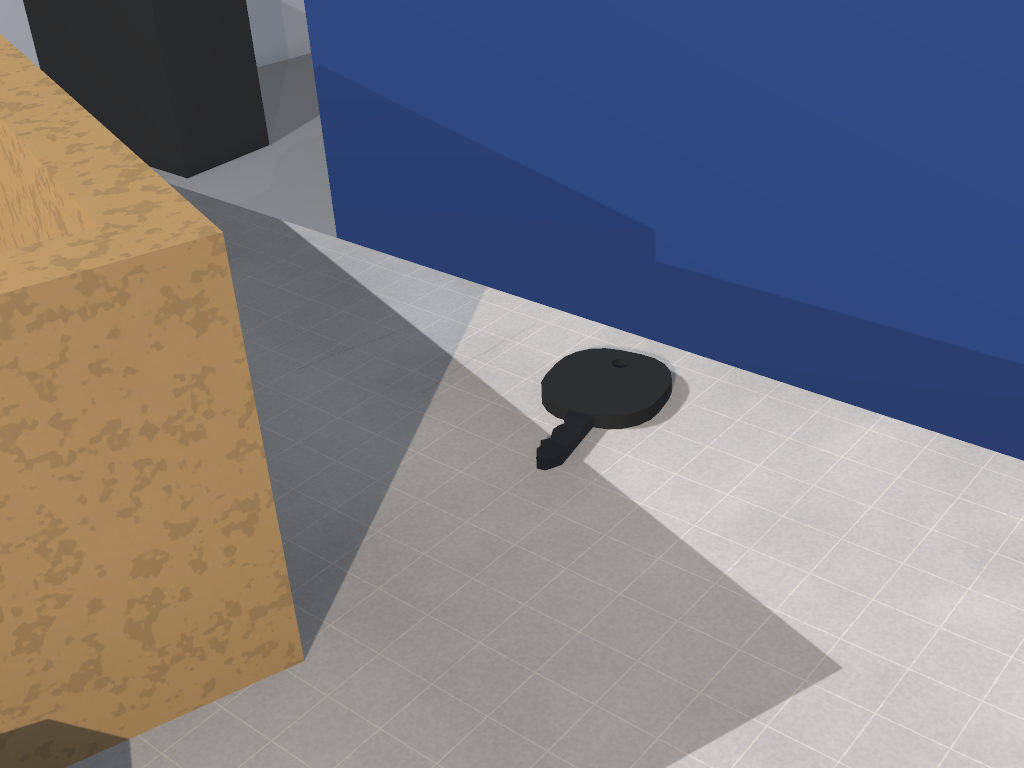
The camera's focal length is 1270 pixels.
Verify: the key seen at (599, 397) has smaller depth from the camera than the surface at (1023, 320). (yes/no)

yes

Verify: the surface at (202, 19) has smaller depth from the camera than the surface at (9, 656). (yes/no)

no

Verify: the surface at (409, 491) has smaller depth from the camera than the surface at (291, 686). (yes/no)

no

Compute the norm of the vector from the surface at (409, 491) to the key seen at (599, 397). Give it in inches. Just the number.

1.8

